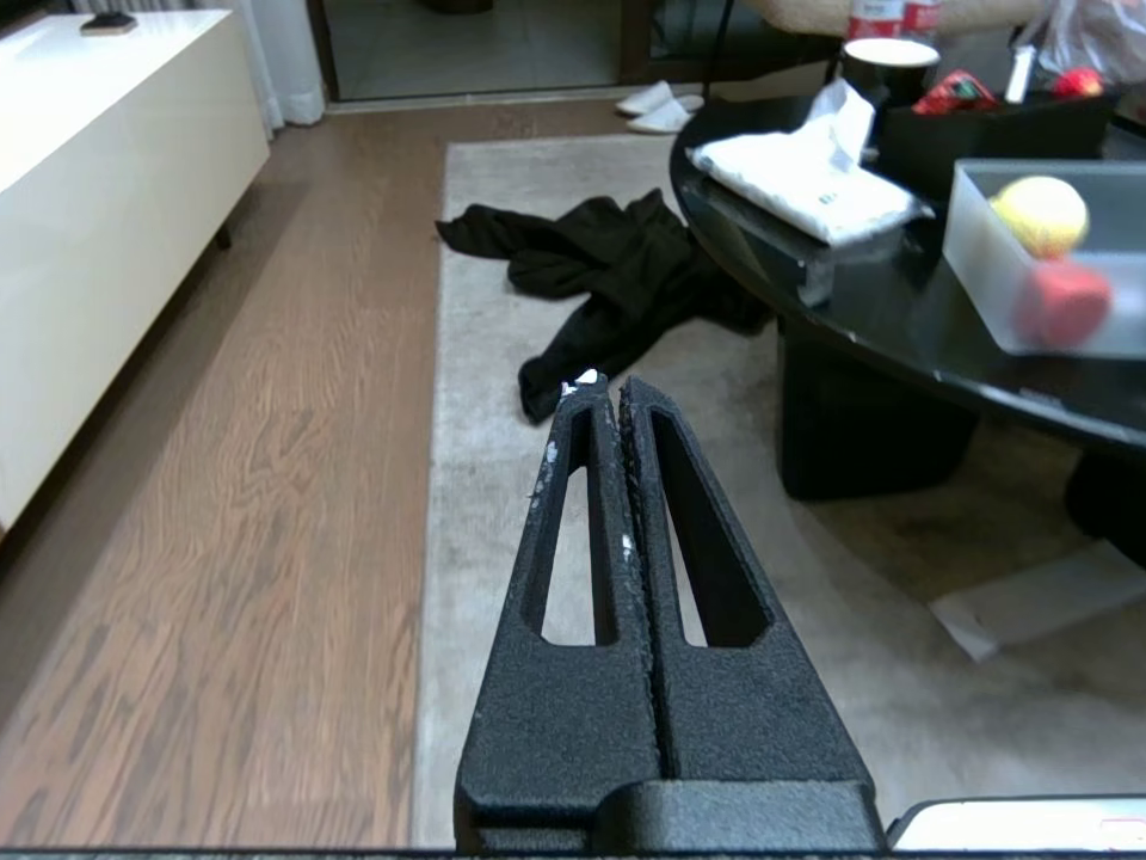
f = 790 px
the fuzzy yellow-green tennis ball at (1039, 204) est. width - 53 millimeters
